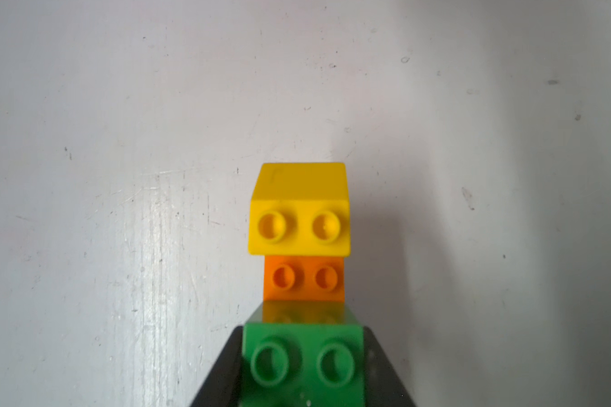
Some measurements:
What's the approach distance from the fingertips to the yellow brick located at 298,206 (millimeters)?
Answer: 16 millimeters
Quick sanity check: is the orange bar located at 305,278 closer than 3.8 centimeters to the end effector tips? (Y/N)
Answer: Y
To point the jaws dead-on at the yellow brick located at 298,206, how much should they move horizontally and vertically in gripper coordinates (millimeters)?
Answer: 1 millimeter left, 36 millimeters up
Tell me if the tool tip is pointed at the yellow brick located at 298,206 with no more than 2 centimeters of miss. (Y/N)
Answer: N
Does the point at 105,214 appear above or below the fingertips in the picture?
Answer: above
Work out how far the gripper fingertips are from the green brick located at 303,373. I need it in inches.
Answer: 0.7 inches
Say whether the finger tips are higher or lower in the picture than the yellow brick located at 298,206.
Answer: lower
